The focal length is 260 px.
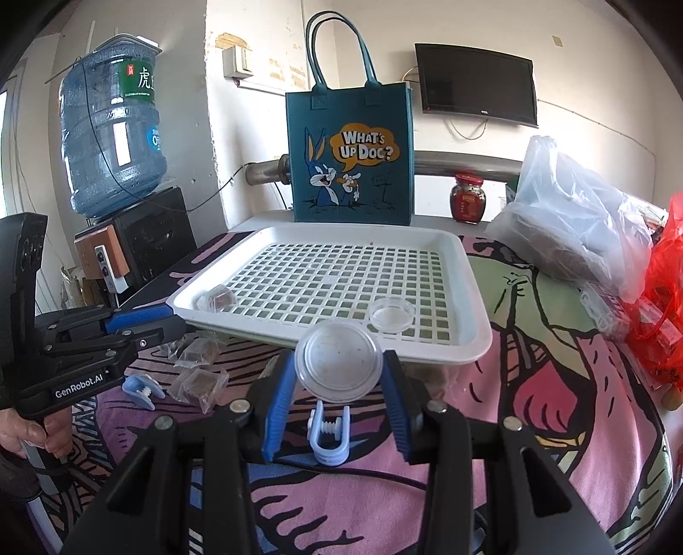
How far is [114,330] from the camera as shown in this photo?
0.460 ft

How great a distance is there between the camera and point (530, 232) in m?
0.313

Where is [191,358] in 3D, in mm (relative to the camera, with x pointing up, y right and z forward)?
(-62, -130, 200)

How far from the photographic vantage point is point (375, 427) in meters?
0.158

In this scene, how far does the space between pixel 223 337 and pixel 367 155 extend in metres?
0.427

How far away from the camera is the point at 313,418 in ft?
0.486

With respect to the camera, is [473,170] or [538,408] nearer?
[538,408]

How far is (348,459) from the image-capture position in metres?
0.139

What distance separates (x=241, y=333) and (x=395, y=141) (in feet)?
1.426

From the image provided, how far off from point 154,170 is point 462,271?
60.1 centimetres

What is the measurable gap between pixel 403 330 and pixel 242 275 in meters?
0.224

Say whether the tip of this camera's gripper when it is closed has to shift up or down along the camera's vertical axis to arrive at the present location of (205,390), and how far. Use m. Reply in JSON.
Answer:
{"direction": "down", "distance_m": 0.041}

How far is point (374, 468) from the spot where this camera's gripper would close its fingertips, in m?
0.076

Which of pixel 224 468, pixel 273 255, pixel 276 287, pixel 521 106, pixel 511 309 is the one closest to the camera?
pixel 224 468

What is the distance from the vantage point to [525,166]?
31.2 cm

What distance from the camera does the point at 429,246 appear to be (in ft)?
1.188

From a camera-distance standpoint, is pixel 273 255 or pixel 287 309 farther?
pixel 273 255

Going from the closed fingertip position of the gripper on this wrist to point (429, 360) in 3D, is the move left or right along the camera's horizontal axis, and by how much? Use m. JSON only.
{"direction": "right", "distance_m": 0.059}

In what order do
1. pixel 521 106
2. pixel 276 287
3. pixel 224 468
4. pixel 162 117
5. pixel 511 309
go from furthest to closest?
1. pixel 521 106
2. pixel 162 117
3. pixel 276 287
4. pixel 511 309
5. pixel 224 468

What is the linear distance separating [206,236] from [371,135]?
0.467 meters

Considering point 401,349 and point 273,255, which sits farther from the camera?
point 273,255

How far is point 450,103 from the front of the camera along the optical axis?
3.647ft

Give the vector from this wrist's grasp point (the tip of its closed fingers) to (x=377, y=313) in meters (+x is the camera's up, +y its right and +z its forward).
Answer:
(0.013, 0.036, 0.114)

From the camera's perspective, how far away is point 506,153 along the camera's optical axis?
121.8cm

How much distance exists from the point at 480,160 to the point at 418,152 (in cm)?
14.8

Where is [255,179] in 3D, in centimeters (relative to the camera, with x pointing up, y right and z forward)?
(29.1, -22.0, 63.5)

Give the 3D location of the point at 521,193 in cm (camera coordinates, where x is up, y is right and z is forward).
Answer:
(16.9, 32.6, 36.1)
